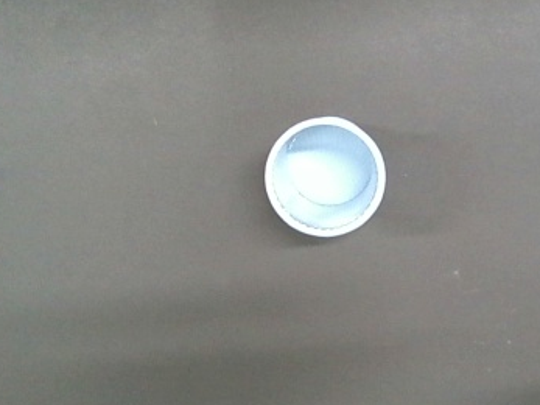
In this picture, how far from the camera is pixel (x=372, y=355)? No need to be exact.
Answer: 574 mm
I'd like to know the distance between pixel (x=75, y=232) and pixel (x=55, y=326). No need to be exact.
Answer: 98 mm
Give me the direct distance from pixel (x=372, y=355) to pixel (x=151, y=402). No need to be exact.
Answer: 226 mm
